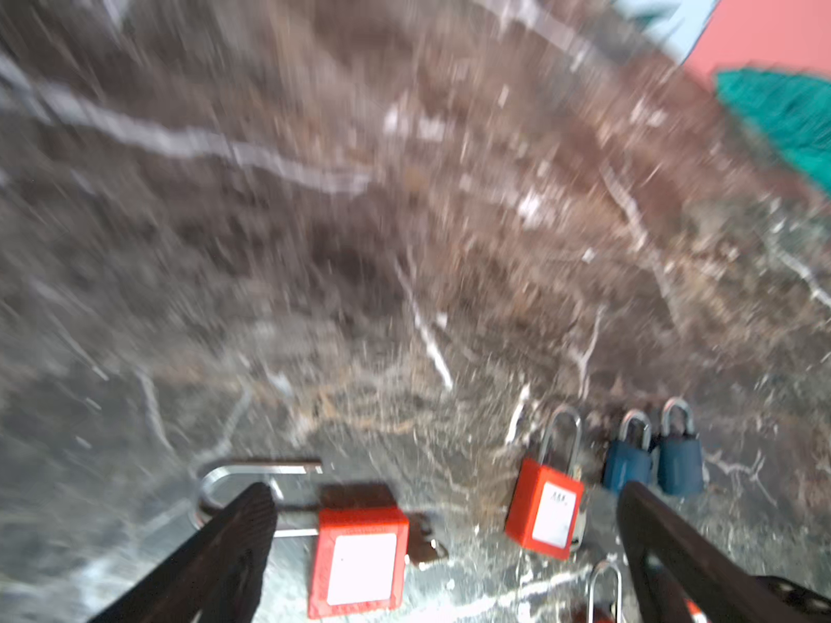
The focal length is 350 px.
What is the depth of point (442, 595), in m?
0.21
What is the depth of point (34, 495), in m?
0.14
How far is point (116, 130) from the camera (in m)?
0.17
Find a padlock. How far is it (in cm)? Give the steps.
Location: (540, 522)
Edge pixels: (520, 472), (583, 486)
Span in pixels = √((583 − 520)² + (486 − 472)²) = 65 px
True span ≈ 4.3 cm
Distance from the camera = focal length × true span / span in pixels = 350 × 4.3 / 65 = 23.2 cm
